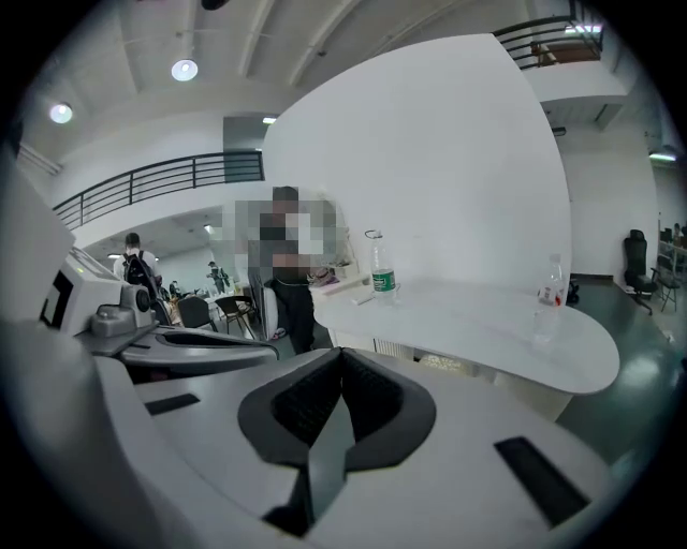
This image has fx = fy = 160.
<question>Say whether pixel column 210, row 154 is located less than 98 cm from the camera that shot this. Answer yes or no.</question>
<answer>No</answer>
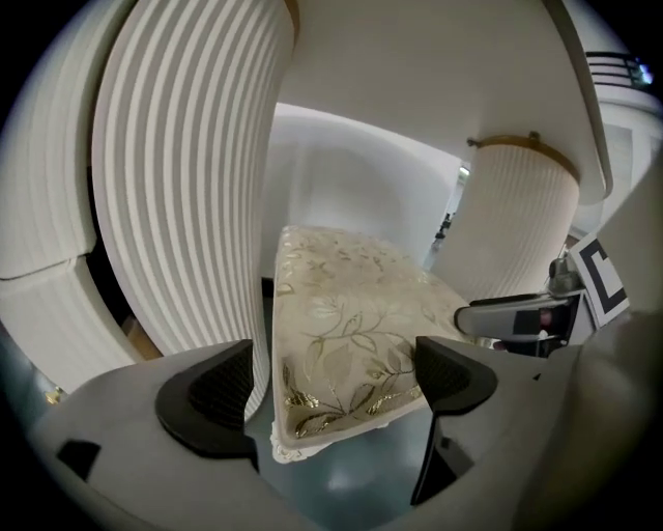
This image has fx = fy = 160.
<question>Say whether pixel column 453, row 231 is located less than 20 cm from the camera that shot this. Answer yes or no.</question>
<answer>No</answer>
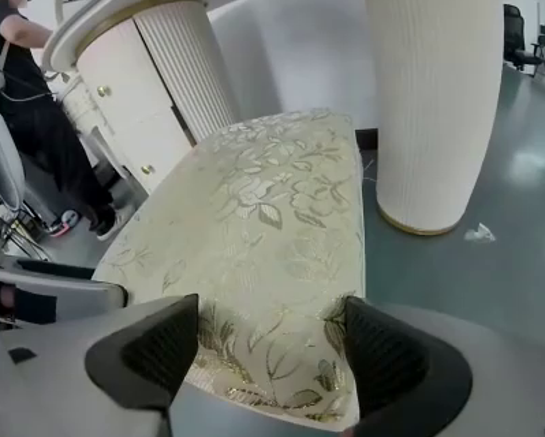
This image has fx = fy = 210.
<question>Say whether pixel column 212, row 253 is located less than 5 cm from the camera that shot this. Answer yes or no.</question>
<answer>No</answer>
